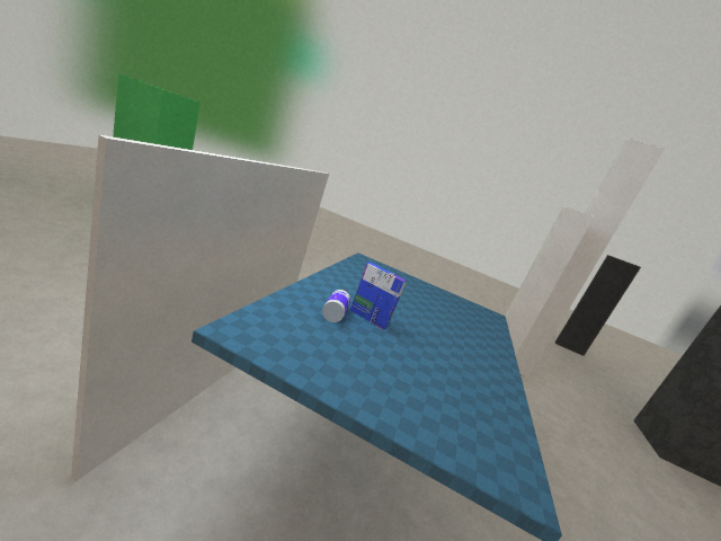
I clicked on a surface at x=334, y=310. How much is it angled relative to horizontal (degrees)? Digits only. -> 89
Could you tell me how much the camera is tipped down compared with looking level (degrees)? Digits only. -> 18
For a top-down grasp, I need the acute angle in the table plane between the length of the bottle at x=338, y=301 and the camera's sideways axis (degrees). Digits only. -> 81
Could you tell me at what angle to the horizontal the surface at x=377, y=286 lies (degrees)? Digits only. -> 90
